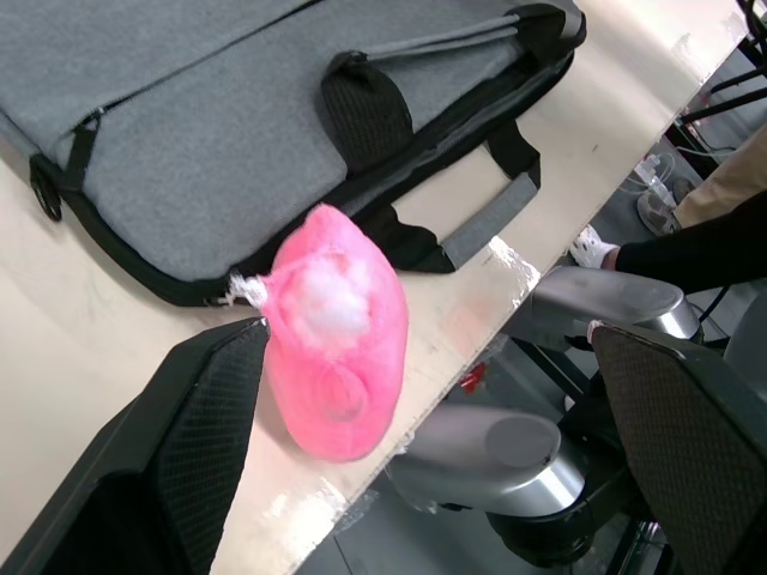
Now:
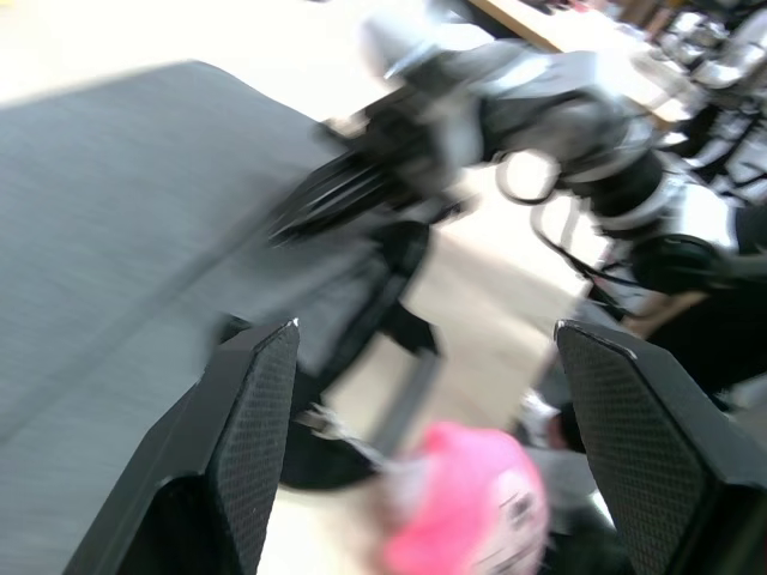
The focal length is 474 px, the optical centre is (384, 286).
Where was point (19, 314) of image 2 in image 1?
[154, 42]
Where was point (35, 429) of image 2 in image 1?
[185, 140]
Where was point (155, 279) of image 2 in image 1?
[269, 23]
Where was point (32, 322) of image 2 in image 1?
[166, 51]
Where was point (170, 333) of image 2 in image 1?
[289, 74]
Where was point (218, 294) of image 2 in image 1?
[329, 43]
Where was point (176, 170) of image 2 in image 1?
out of view
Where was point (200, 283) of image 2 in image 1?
[312, 31]
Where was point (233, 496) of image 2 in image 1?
on the gripper
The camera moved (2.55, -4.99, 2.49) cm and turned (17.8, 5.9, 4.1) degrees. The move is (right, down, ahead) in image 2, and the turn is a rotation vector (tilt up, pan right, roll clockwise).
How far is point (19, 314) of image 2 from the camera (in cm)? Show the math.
Match in image 1: (154, 42)
Lens distortion: small
Without the rotation = (154, 42) rotated by (-17.8, -5.9, -4.1) degrees = (105, 216)
Disparity in y = 216 - 314 = -98 px
Pixels from centre = 216 - 286 = -70 px
Depth = (focal length * move down - pixels from centre * move ahead) / disparity = (474 * (-4.99) - (-70) * 2.49) / (-98) = (-2365.26 - (-174.3)) / (-98) = -2190.96 / (-98) = 22.4 cm
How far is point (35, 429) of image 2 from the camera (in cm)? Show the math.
Match in image 1: (185, 140)
Lens distortion: small
Without the rotation = (185, 140) rotated by (-17.8, -5.9, -4.1) degrees = (129, 305)
Disparity in y = 305 - 429 = -124 px
Pixels from centre = 305 - 286 = 19 px
Depth = (focal length * move down - pixels from centre * move ahead) / disparity = (474 * (-4.99) - 19 * 2.49) / (-124) = (-2365.26 - 47.31) / (-124) = -2412.57 / (-124) = 19.5 cm
